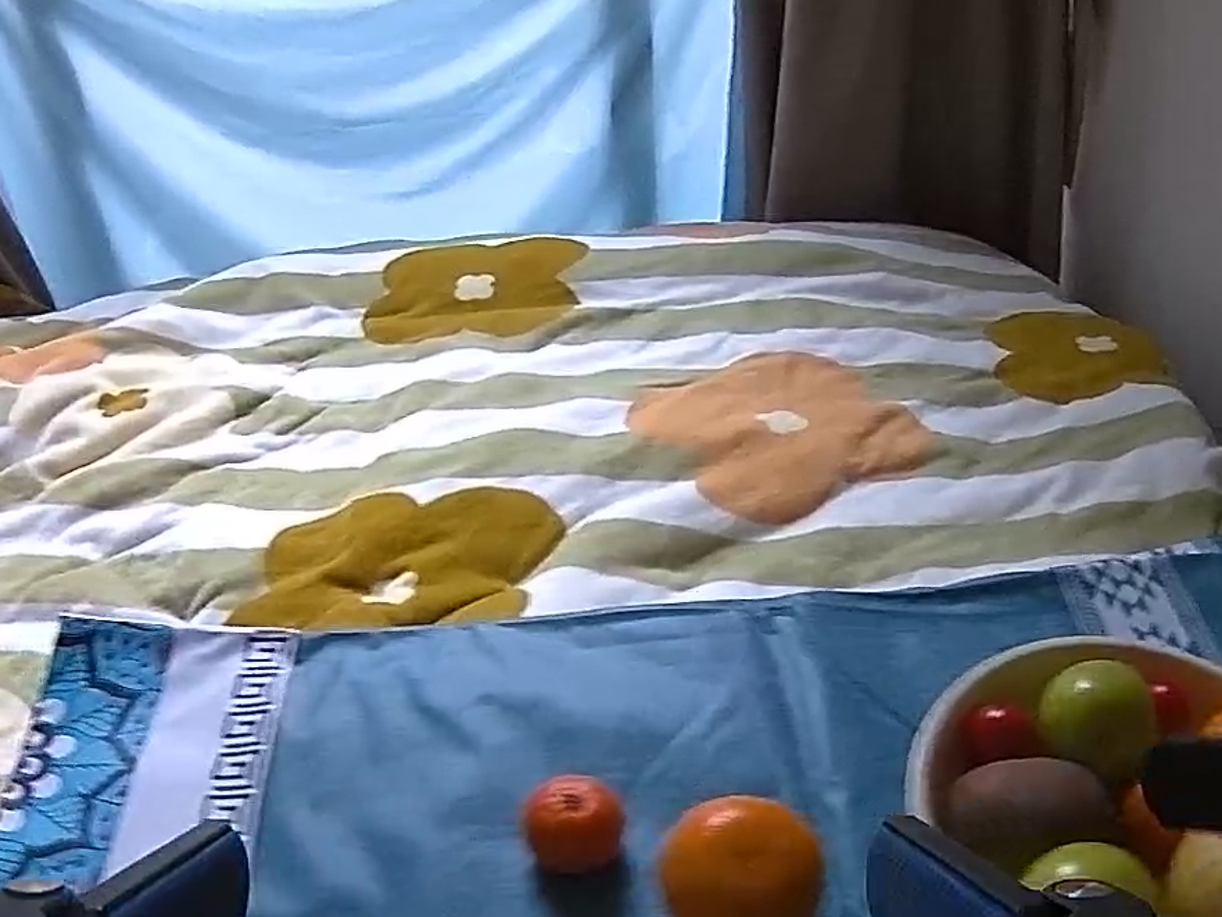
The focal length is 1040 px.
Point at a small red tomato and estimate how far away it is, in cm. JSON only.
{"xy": [570, 823], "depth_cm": 37.4}
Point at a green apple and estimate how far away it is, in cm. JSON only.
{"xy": [1095, 710], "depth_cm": 36.4}
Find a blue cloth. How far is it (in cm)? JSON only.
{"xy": [200, 78], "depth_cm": 142.3}
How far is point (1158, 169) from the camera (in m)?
1.133
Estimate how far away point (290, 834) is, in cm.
40.7
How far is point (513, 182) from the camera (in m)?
1.582
